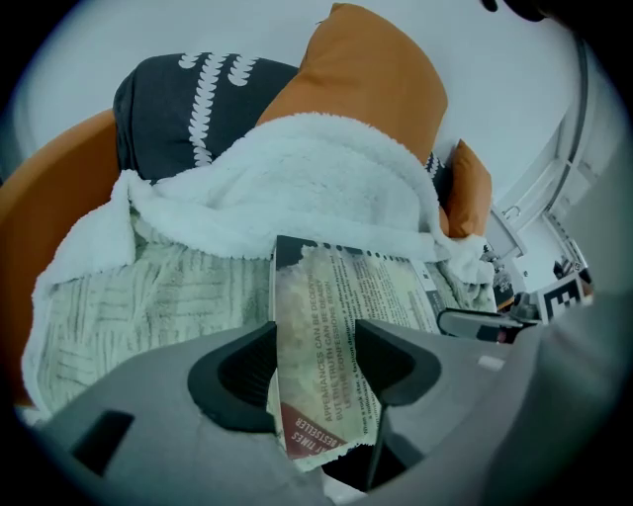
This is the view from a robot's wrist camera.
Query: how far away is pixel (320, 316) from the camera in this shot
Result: roughly 10.0 cm
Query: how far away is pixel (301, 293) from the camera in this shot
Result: roughly 10.3 cm
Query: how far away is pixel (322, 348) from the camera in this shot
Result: roughly 8.9 cm
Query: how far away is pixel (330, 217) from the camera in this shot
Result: roughly 18.7 cm
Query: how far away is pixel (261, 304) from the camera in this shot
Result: roughly 14.5 cm
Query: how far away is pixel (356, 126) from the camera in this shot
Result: roughly 14.7 cm
